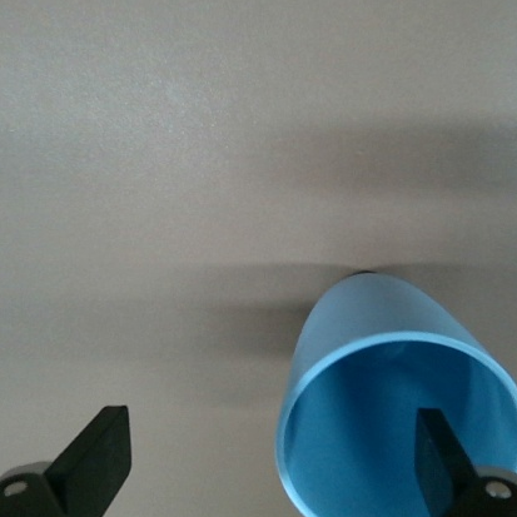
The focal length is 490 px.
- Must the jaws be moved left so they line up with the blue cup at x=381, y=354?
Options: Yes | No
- No
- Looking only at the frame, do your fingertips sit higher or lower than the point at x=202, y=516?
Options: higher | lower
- higher
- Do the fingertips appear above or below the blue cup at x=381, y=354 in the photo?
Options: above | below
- below
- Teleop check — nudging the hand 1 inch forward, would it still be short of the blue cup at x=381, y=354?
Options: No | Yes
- Yes
